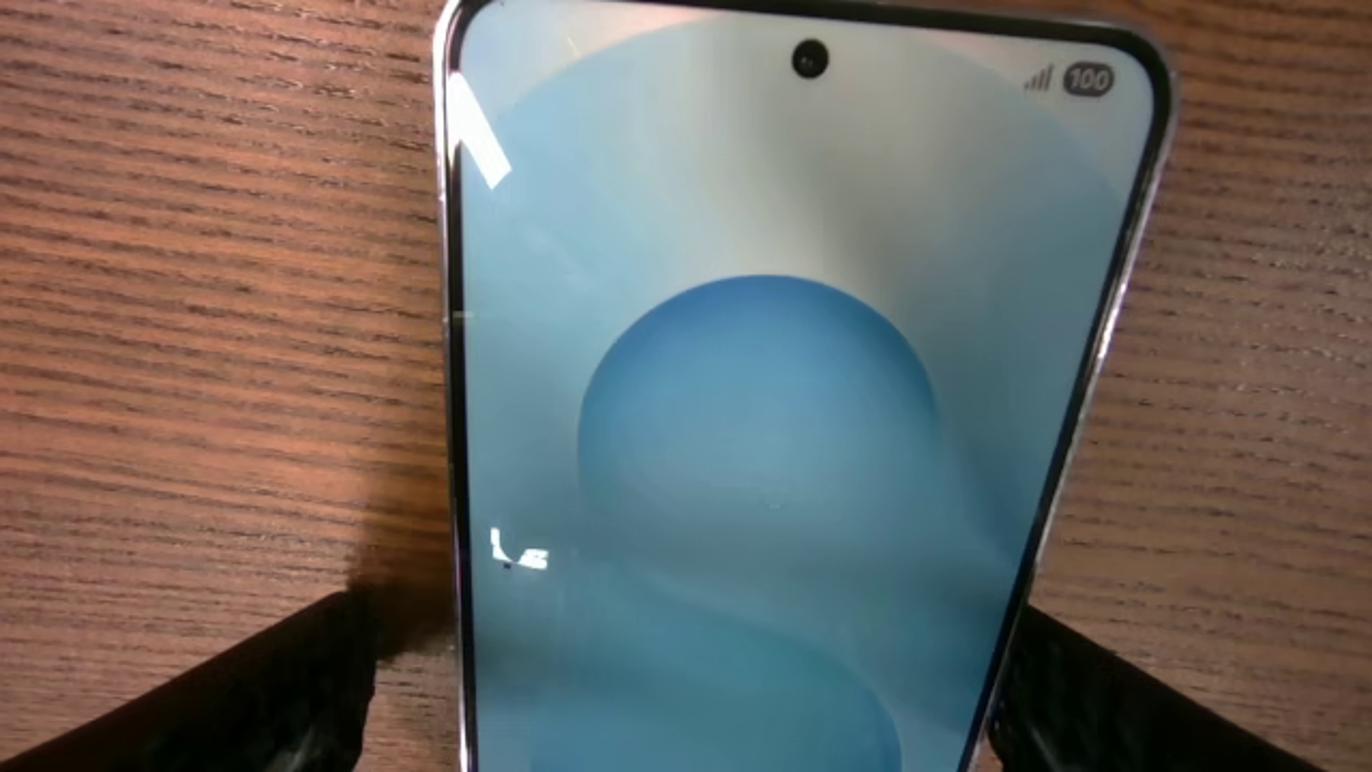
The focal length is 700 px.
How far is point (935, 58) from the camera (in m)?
0.07
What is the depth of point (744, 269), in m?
0.07
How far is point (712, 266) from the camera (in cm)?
7.0
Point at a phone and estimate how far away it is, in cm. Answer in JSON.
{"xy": [794, 206], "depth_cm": 6.9}
